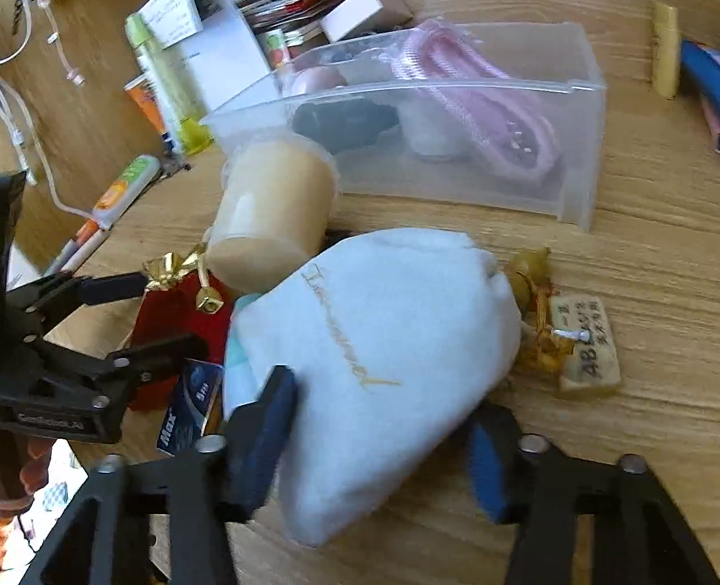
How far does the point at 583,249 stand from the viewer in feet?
0.484

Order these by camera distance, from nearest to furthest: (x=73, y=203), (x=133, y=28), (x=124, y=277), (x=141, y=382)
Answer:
(x=141, y=382) → (x=124, y=277) → (x=133, y=28) → (x=73, y=203)

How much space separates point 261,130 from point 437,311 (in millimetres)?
179

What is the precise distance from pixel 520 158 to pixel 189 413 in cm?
19.3

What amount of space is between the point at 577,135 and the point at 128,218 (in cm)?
43.6

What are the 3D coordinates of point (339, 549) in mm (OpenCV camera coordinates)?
(-8, 88, 99)

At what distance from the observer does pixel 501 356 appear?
0.094 metres

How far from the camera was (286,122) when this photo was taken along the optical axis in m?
0.194

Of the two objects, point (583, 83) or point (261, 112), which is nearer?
point (583, 83)

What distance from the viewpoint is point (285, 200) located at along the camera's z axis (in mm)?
155

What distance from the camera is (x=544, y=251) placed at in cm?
14.3

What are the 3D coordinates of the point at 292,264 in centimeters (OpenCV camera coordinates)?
(-3.0, -1.2, 15.5)

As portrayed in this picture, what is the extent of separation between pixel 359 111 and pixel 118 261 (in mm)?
273

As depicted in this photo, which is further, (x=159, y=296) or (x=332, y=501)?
(x=159, y=296)

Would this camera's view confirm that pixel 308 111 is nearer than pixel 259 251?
No

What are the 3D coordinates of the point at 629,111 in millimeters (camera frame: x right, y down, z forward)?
(235, -158, 213)

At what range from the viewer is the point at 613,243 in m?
0.143

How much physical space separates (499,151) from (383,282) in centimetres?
9.4

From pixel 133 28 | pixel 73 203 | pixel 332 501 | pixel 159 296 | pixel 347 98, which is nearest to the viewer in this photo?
pixel 332 501

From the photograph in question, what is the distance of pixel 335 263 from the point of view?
0.403ft

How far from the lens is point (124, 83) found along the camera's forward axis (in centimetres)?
36.0

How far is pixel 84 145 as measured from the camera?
338mm

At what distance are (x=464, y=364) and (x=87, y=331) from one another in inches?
11.59
